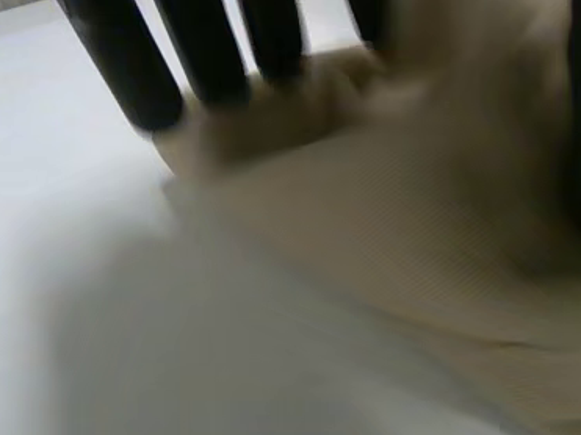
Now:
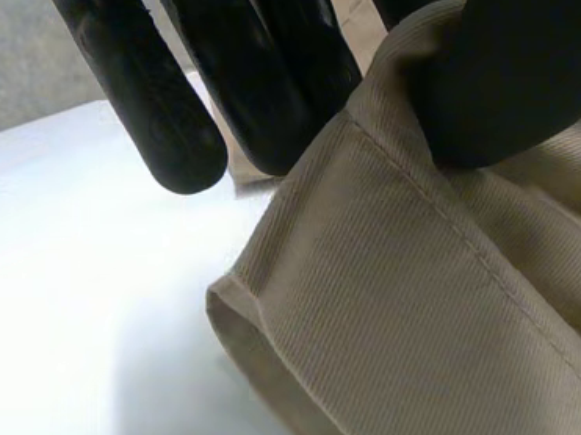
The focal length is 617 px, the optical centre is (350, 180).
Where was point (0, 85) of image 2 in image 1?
out of view
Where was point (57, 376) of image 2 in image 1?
out of view
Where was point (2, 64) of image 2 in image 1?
out of view
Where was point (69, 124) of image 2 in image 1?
out of view
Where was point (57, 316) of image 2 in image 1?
out of view
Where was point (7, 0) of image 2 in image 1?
out of view
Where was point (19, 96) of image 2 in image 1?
out of view
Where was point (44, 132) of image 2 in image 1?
out of view
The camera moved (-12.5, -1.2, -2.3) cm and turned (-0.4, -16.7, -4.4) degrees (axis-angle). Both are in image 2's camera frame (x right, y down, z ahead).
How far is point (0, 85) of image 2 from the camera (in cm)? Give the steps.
Same point in image 1: out of view, so can't triangulate
Depth by eye: about 60.2 cm
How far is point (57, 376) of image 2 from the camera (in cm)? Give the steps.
Same point in image 1: out of view, so can't triangulate
Depth by eye: about 22.8 cm
